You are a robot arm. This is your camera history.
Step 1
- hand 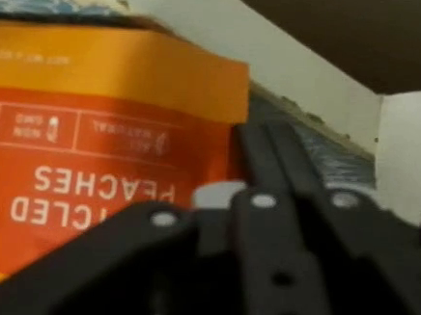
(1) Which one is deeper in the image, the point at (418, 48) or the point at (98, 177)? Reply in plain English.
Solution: Probably the point at (418, 48).
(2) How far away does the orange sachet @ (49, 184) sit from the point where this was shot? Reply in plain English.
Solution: Close to 16.1 centimeters.
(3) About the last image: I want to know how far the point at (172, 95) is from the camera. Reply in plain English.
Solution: 17.2 centimeters, roughly.
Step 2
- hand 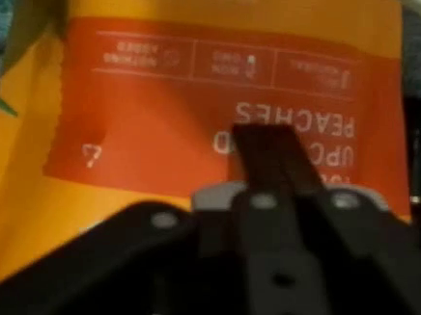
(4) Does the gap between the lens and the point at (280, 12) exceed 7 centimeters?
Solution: yes
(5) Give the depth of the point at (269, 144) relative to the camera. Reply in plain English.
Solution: That's 15.8 centimeters.
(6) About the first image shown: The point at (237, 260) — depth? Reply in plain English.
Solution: I'd say 10.6 centimeters.
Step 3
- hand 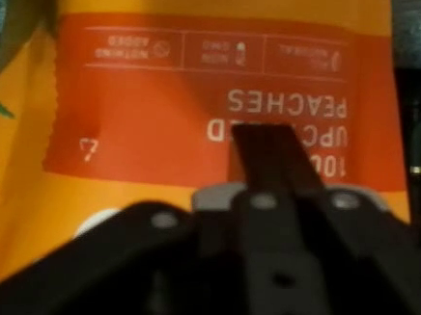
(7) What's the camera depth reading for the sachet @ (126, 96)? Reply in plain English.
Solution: Its depth is about 17.6 centimeters.
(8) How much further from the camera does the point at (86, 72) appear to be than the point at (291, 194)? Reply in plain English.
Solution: 4.1 centimeters farther.
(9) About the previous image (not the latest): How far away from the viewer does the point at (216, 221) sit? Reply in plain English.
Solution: The depth is 13.3 centimeters.
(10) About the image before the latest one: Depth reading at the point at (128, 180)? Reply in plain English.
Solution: That's 17.4 centimeters.
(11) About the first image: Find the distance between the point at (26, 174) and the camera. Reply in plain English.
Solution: The camera is 16.1 centimeters from the point at (26, 174).
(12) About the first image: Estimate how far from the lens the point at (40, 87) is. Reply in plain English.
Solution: The depth is 16.5 centimeters.
